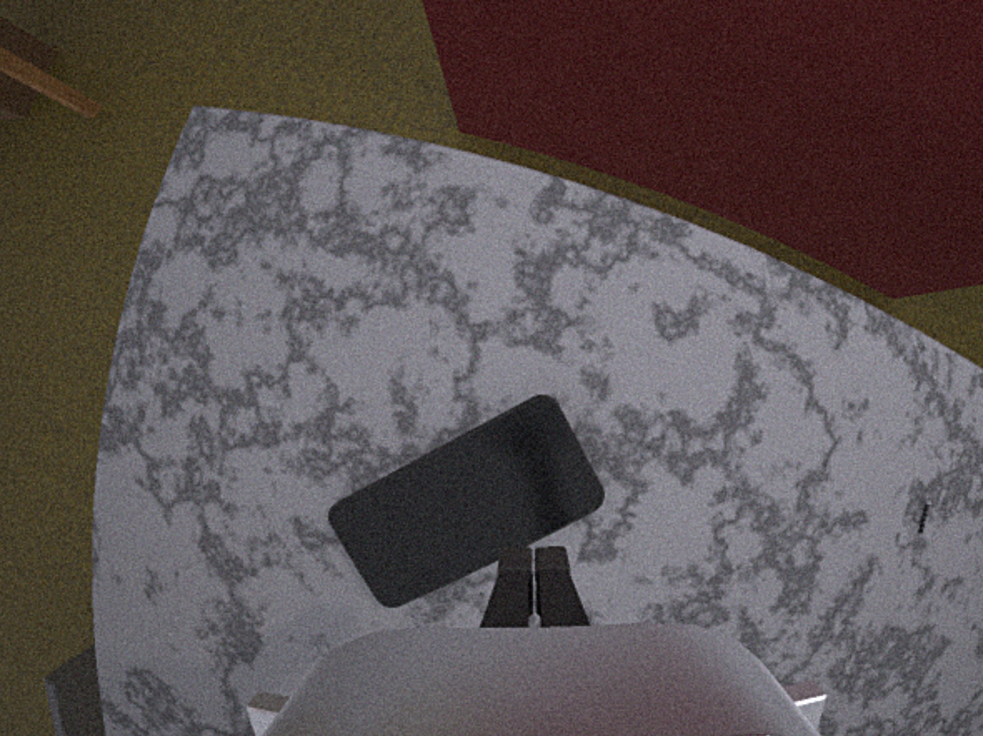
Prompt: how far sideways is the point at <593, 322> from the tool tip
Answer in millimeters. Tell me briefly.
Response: 33 millimetres right or so.

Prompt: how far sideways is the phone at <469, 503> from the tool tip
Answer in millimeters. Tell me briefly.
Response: 33 millimetres left or so.

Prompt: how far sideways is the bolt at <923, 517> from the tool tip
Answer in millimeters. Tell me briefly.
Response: 267 millimetres right or so.

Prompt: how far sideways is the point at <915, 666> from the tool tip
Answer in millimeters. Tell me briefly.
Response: 301 millimetres right or so.

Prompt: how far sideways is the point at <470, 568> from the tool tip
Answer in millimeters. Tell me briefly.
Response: 33 millimetres left or so.

